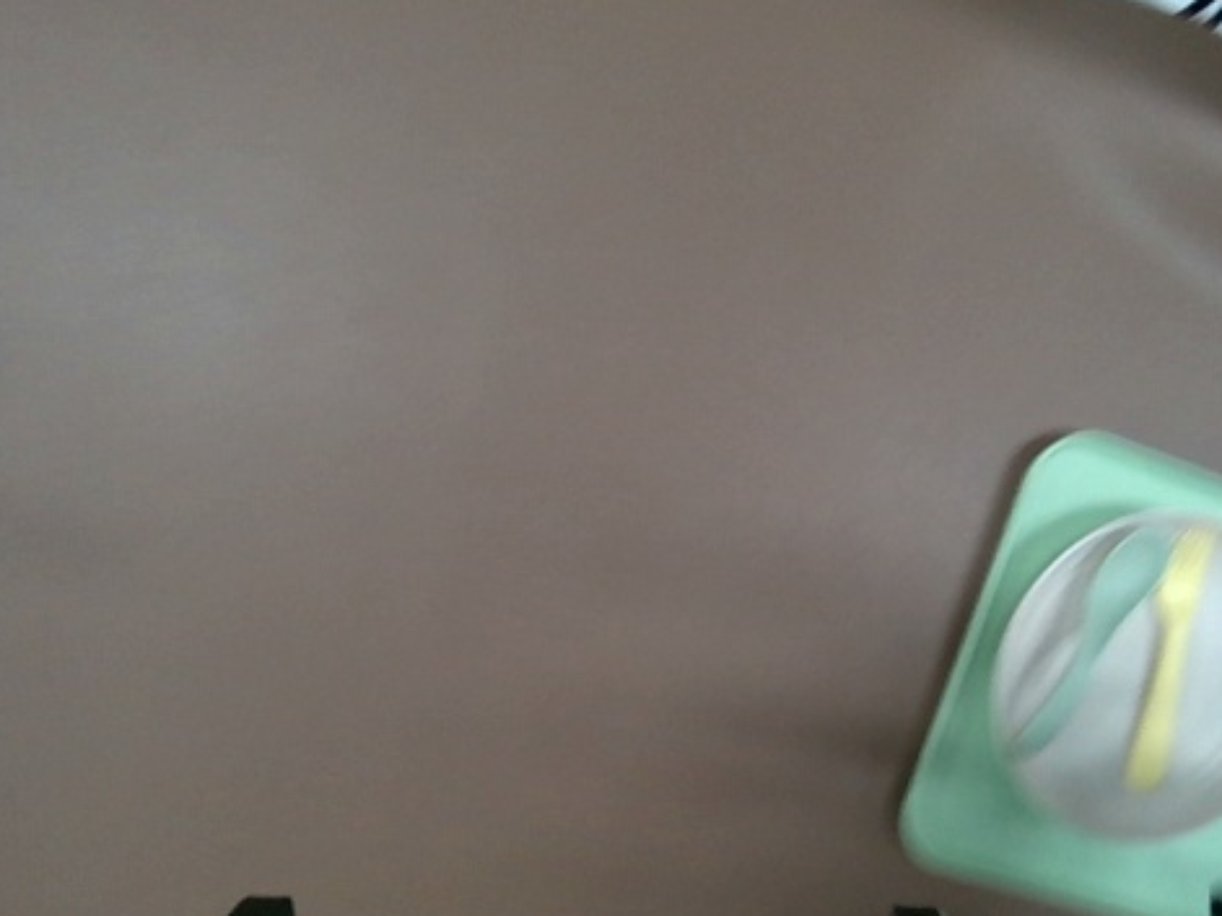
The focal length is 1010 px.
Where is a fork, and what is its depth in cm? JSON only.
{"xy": [1176, 598], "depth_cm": 59.2}
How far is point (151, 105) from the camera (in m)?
0.488
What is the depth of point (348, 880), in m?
0.552
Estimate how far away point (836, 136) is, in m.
0.537
